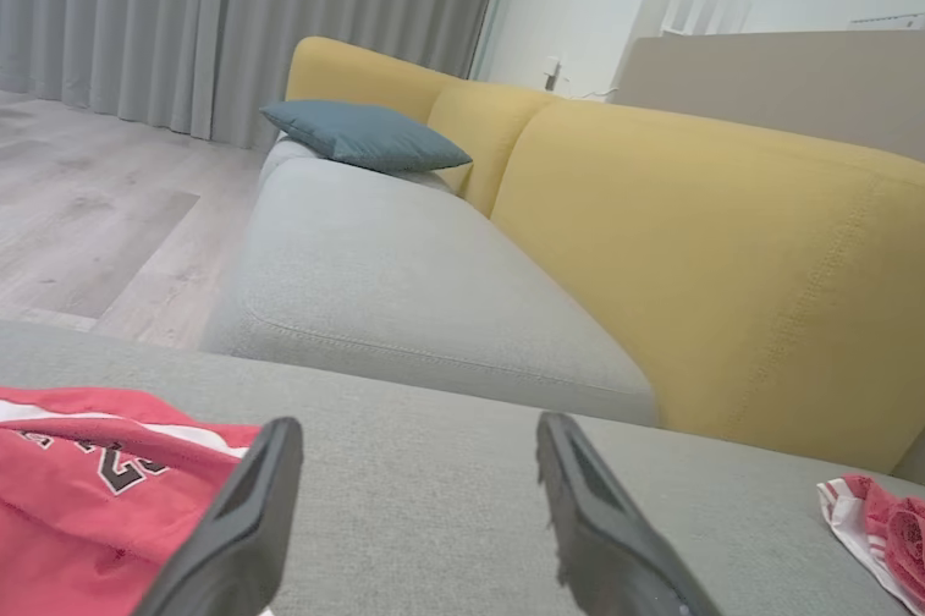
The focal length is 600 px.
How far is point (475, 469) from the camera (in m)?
0.386
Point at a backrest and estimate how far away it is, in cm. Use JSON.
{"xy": [787, 262], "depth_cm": 66.8}
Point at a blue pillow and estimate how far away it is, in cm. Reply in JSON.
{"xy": [363, 137], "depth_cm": 163.3}
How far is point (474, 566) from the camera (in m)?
0.304
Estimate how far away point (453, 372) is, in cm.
66.9
